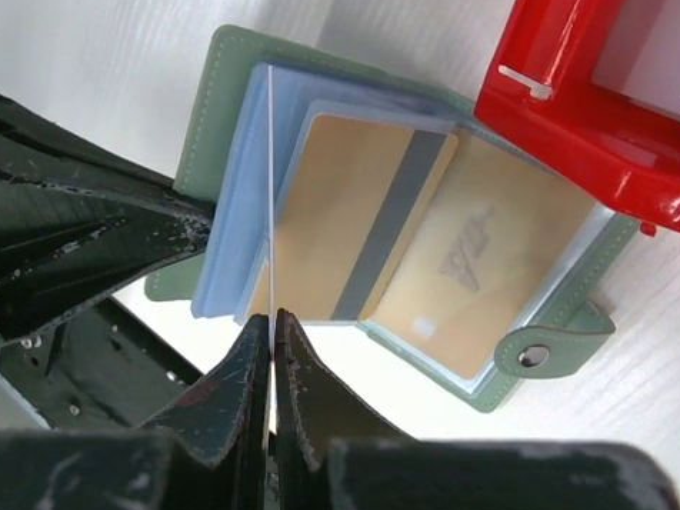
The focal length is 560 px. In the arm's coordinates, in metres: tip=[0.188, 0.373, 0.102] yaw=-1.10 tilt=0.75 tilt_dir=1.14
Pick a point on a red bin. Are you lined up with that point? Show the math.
Red bin: pixel (632, 87)
Spot straight below the gripper: (363, 259)
Offset right in the image: about 0.074 m
Offset up in the image: about 0.062 m
Image right, in the arm's axes = (cos(yaw), sin(yaw)) = (cos(-1.10), sin(-1.10)) = (0.454, -0.891)
Image up, in the arm's axes = (-sin(yaw), cos(yaw)) = (0.891, 0.454)
Move = offset right * image right + offset up * image up = 0.074 * (0.454, -0.891) + 0.062 * (0.891, 0.454) = (0.089, -0.038) m
New position = tip + move = (0.188, 0.373) + (0.089, -0.038) = (0.277, 0.335) m
Length of the move = sqrt(0.089^2 + (-0.038)^2) = 0.097 m
Lined up (within 0.02 m)? 0.097 >= 0.02, so no
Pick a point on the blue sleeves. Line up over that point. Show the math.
Blue sleeves: pixel (232, 202)
Spot straight below the gripper: (363, 259)
Offset right in the image: about -0.032 m
Offset up in the image: about 0.024 m
Image right, in the arm's axes = (cos(yaw), sin(yaw)) = (cos(-1.10), sin(-1.10)) = (0.454, -0.891)
Image up, in the arm's axes = (-sin(yaw), cos(yaw)) = (0.891, 0.454)
Move = offset right * image right + offset up * image up = -0.032 * (0.454, -0.891) + 0.024 * (0.891, 0.454) = (0.007, 0.039) m
New position = tip + move = (0.188, 0.373) + (0.007, 0.039) = (0.195, 0.412) m
Length of the move = sqrt(0.007^2 + 0.039^2) = 0.040 m
Lined up to begin with (within 0.02 m)? 0.040 >= 0.02, so no
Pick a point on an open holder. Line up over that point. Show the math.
Open holder: pixel (210, 87)
Spot straight below the gripper: (363, 259)
Offset right in the image: about -0.036 m
Offset up in the image: about 0.059 m
Image right, in the arm's axes = (cos(yaw), sin(yaw)) = (cos(-1.10), sin(-1.10)) = (0.454, -0.891)
Image up, in the arm's axes = (-sin(yaw), cos(yaw)) = (0.891, 0.454)
Move = offset right * image right + offset up * image up = -0.036 * (0.454, -0.891) + 0.059 * (0.891, 0.454) = (0.036, 0.059) m
New position = tip + move = (0.188, 0.373) + (0.036, 0.059) = (0.224, 0.432) m
Length of the move = sqrt(0.036^2 + 0.059^2) = 0.069 m
Lined up to begin with (within 0.02 m)? 0.069 >= 0.02, so no
